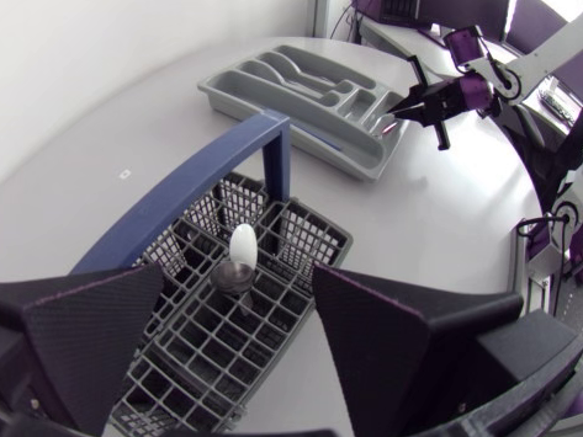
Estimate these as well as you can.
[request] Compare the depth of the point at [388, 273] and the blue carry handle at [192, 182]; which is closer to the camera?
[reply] the blue carry handle at [192, 182]
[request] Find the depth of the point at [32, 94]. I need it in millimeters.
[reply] approx. 338 millimeters
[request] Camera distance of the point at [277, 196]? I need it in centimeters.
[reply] approx. 22.6 centimeters
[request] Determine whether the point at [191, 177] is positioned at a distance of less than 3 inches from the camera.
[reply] no
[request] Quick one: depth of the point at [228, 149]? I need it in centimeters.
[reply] approx. 12.8 centimeters
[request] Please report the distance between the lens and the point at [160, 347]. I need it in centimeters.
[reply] approx. 15.3 centimeters
